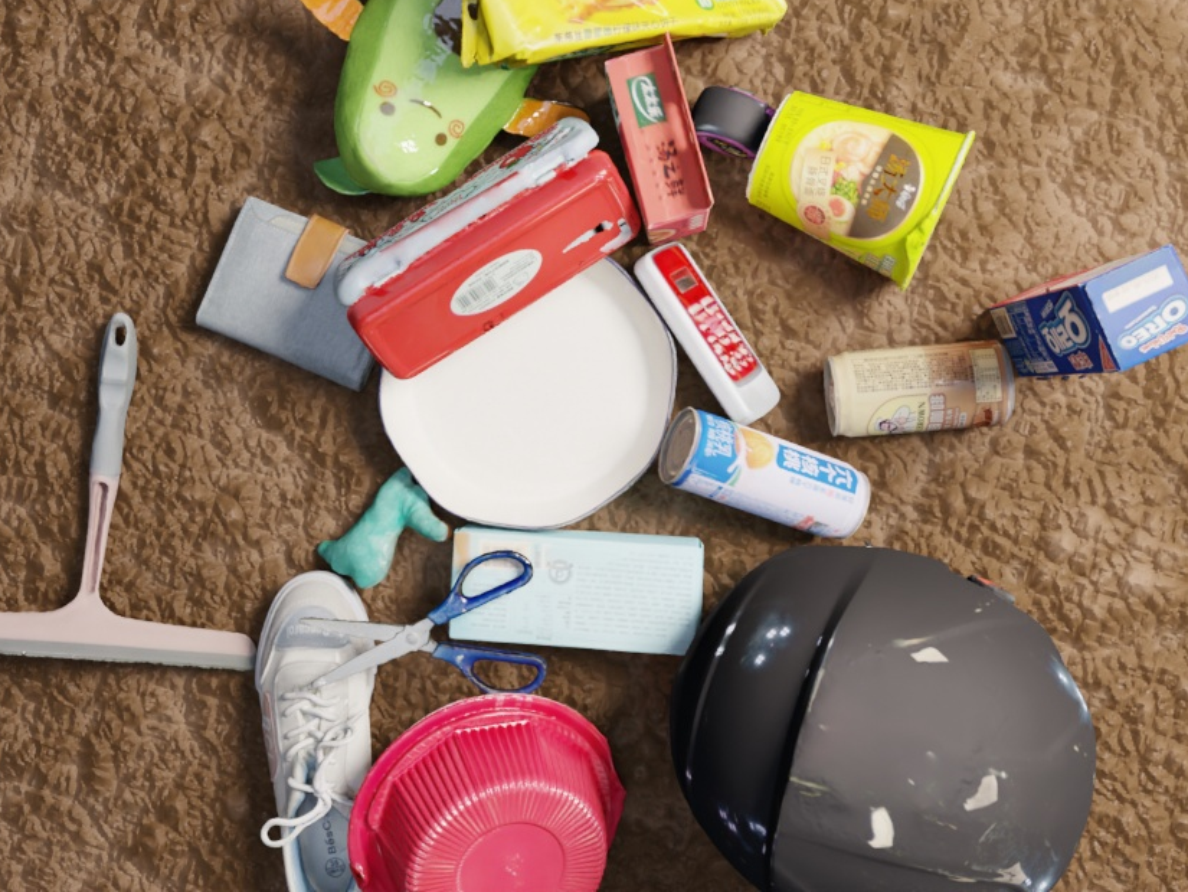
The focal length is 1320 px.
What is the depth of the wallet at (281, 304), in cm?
94.4
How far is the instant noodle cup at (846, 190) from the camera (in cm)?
87.7
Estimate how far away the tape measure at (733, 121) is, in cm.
90.4
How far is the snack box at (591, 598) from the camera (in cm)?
91.5
